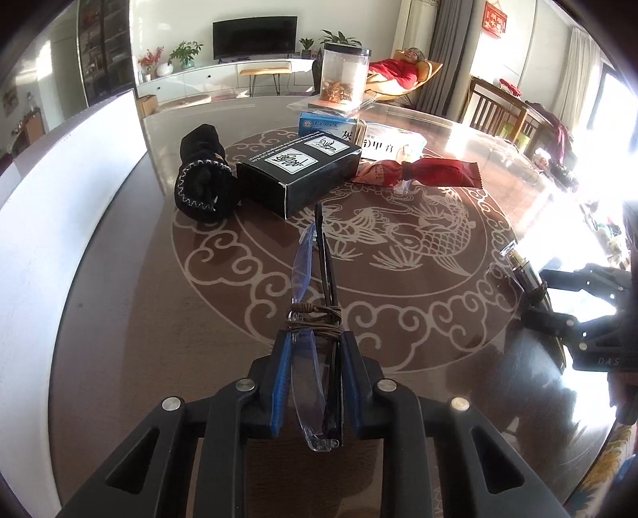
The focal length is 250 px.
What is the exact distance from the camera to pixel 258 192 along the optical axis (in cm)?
18.1

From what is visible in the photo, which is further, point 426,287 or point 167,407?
point 426,287

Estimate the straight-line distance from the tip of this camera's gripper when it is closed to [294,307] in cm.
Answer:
2.1

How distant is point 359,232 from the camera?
0.591ft

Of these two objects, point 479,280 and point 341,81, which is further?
point 341,81

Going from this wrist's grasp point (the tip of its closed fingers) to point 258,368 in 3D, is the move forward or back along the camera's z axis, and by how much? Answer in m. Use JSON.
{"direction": "back", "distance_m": 0.041}

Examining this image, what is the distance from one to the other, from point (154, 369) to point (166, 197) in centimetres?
15.9

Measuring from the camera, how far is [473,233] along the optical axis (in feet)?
0.641

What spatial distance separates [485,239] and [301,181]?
180 mm

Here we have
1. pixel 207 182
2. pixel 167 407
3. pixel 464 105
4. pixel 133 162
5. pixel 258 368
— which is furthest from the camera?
pixel 464 105

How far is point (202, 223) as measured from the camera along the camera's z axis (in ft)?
0.576

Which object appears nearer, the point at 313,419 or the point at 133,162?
the point at 313,419

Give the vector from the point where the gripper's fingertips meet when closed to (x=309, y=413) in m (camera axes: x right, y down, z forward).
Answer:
(-0.001, 0.032, -0.025)

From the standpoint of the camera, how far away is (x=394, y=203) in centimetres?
20.5

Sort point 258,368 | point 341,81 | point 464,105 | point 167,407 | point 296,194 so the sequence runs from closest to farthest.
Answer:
point 167,407
point 258,368
point 296,194
point 341,81
point 464,105

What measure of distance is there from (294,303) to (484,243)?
0.613 ft

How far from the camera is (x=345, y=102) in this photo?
357mm

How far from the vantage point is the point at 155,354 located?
0.117m

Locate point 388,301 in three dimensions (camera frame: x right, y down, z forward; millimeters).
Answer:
(47, 16, 147)

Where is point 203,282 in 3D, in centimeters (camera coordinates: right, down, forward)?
(-7.0, 0.4, 14.6)

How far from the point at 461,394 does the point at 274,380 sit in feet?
0.363

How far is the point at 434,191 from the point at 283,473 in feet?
0.898

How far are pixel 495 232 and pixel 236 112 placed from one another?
0.412 meters

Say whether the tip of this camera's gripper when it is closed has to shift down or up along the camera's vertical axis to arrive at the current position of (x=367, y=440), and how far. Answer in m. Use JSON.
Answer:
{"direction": "down", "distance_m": 0.048}

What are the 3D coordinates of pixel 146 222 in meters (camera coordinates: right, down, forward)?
(-0.144, -0.046, 0.174)

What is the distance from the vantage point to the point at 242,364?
0.395ft

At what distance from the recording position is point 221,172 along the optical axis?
0.496 feet
